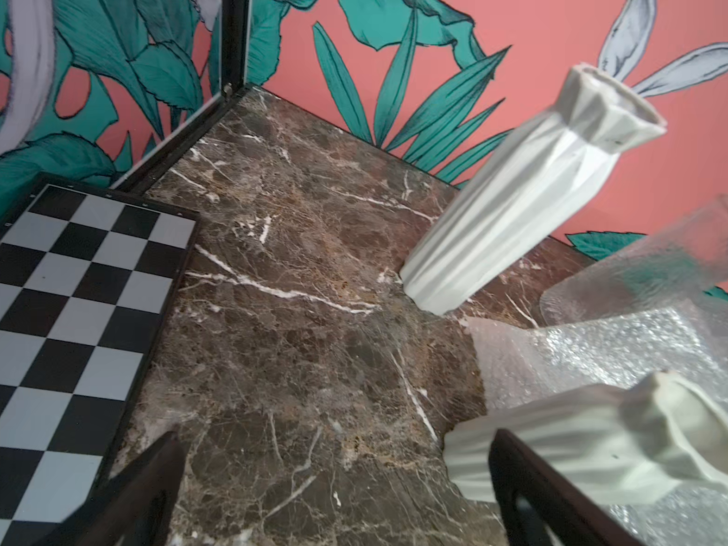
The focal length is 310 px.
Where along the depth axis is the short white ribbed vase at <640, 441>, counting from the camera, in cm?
Close to 15.7 centimeters.
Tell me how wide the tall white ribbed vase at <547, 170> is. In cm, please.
About 7.5 centimeters.
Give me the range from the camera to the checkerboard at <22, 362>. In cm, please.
I'd say 20.9 centimeters.
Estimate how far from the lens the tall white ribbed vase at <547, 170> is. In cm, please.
Roughly 22.4 centimeters.
